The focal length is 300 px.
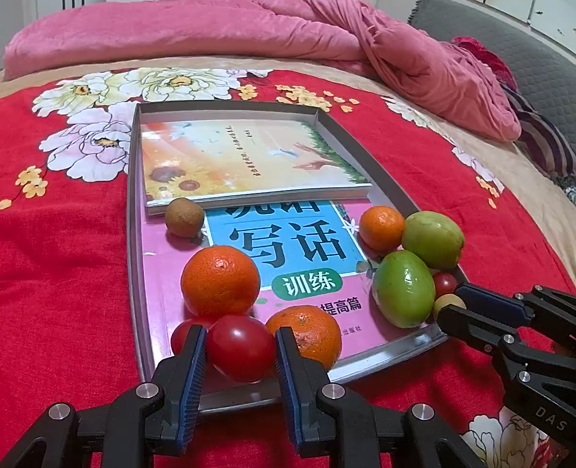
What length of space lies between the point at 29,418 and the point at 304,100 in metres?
0.463

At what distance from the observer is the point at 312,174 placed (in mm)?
266

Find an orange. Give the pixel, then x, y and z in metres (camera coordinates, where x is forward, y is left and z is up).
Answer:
(310, 330), at (0.132, -0.011, -0.044)

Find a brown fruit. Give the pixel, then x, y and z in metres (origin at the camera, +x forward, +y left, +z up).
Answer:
[183, 218], at (0.180, 0.066, 0.011)

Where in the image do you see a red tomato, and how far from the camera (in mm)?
(241, 354), 102 mm

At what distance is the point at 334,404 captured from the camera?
0.070 meters

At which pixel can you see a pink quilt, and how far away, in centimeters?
(250,26), 57.0 centimeters

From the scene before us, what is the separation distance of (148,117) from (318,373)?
299mm

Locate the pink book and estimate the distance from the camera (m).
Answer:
[298,242], 0.216 m

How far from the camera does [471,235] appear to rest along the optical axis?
1.013ft

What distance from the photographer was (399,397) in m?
0.156

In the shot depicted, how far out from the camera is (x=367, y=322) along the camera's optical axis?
183 mm

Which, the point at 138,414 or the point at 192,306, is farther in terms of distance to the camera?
the point at 192,306

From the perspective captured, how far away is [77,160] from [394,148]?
37.0 centimetres

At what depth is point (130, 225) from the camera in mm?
157

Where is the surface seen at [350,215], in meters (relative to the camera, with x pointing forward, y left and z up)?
(0.257, -0.056, 0.017)

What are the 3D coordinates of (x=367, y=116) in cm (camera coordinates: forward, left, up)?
(41.8, -12.5, 17.9)

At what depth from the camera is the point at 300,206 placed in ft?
0.803

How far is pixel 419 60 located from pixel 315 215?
0.563 metres

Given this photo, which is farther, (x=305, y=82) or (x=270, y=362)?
(x=305, y=82)

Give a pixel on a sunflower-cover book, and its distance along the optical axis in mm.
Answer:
(245, 160), 262 mm

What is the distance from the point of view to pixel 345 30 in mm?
675

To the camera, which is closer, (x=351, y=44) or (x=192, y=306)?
(x=192, y=306)
